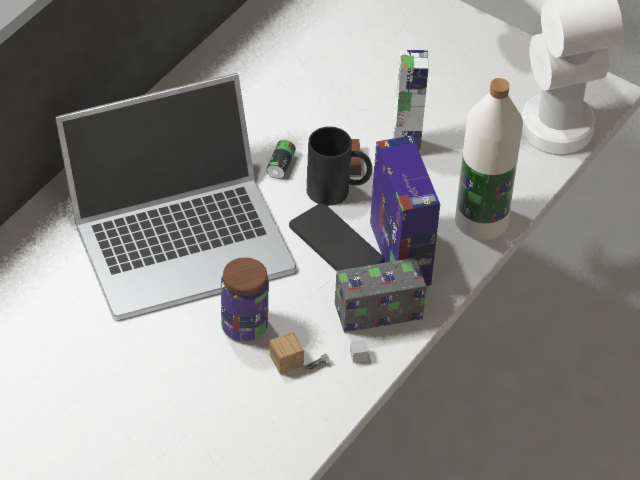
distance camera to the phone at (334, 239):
3.44m
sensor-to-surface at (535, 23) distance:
5.01m
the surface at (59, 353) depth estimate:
3.28m
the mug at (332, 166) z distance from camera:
3.43m
